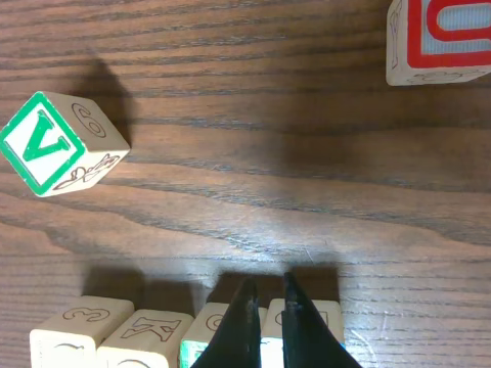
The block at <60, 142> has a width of 4.1 cm.
